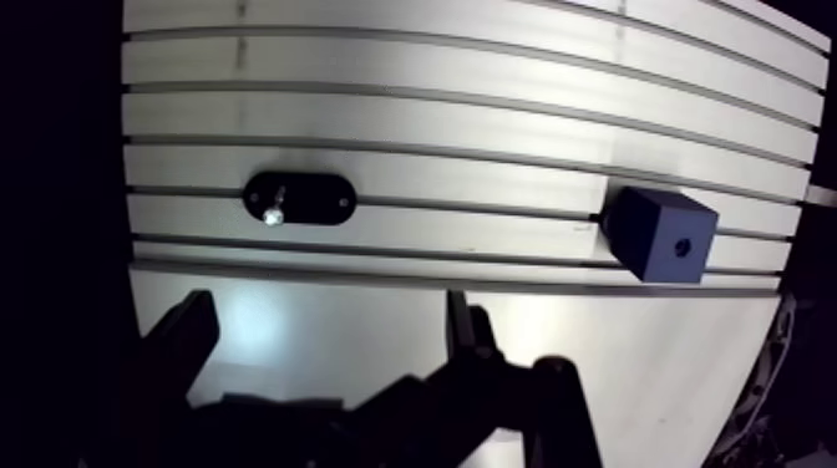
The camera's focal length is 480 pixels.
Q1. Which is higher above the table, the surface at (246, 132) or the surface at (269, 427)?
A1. The surface at (269, 427).

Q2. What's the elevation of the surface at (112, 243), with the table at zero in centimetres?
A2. About 1.8 cm.

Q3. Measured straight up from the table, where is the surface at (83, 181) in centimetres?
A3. About 4.2 cm.

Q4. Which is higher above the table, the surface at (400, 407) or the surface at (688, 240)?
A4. The surface at (400, 407).

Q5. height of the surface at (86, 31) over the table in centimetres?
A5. About 2.4 cm.

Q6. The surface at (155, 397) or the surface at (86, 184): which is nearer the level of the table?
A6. The surface at (86, 184).

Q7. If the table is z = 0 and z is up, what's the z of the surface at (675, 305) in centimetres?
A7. About 0.0 cm.

